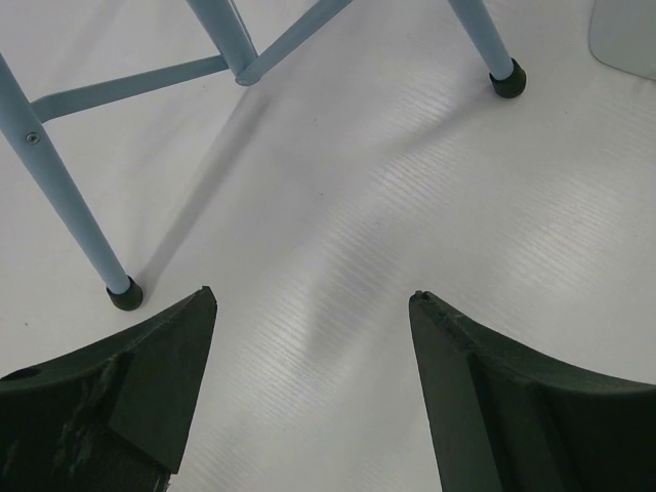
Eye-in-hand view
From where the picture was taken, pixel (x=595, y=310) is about 25 centimetres away.
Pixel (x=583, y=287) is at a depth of 25 centimetres.
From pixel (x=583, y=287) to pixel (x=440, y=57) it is 18 centimetres.
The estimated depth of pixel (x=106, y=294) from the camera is 29 centimetres.
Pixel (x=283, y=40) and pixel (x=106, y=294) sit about 21 centimetres from each other.
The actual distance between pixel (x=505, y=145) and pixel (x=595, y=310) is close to 12 centimetres.
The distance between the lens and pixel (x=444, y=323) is 11 centimetres.
